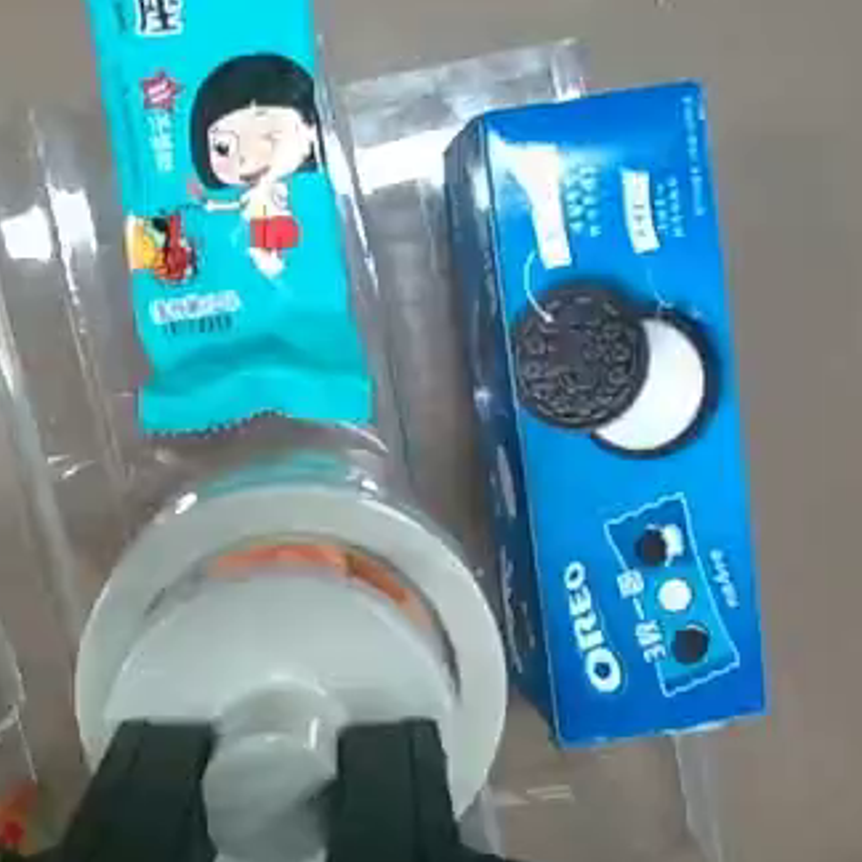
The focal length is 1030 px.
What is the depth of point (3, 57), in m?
0.335
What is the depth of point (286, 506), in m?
0.184
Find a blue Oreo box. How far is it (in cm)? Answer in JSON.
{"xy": [581, 200], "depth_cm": 27.0}
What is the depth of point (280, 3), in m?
0.219
